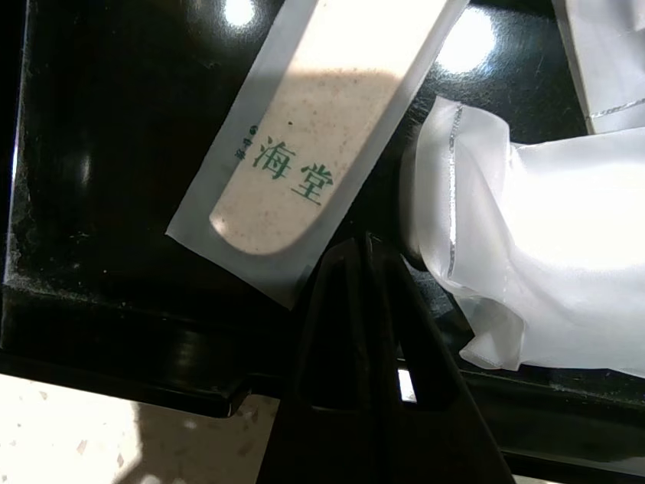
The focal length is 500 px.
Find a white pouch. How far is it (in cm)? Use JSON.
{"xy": [596, 236], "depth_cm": 10.6}
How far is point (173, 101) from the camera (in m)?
0.13
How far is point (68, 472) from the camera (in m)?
0.15
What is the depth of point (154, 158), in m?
0.13
